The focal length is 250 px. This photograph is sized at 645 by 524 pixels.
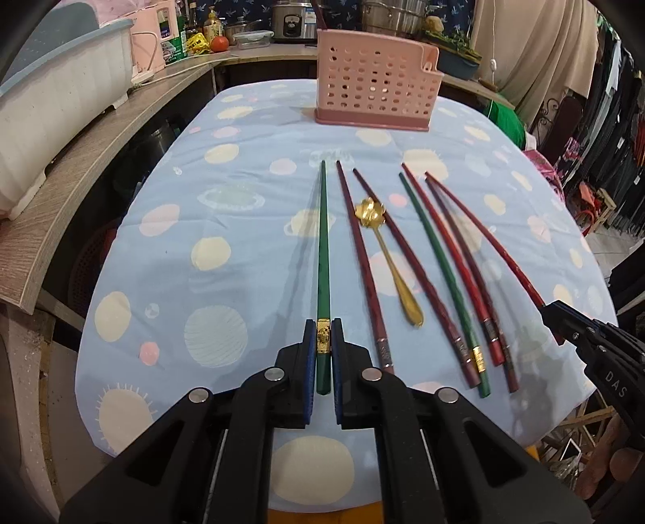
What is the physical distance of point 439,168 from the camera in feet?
0.918

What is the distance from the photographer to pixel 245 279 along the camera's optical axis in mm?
182

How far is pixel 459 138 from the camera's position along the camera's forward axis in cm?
34.3

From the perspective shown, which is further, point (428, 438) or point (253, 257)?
point (253, 257)

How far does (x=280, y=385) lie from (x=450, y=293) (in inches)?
6.49

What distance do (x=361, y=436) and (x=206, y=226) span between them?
20.9 centimetres

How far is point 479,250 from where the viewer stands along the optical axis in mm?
211

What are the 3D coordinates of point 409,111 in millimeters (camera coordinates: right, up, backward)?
(131, 229, -311)

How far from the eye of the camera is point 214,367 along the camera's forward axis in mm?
144

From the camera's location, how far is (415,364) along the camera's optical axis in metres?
0.152

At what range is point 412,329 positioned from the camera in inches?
6.57

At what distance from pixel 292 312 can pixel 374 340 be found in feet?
0.198

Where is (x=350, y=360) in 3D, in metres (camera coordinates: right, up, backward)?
(0.010, -0.036, -0.085)

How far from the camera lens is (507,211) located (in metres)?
0.247

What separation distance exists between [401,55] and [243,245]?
1.024ft

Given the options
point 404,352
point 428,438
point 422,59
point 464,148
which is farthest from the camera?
point 464,148

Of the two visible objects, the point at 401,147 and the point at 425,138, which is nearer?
the point at 401,147
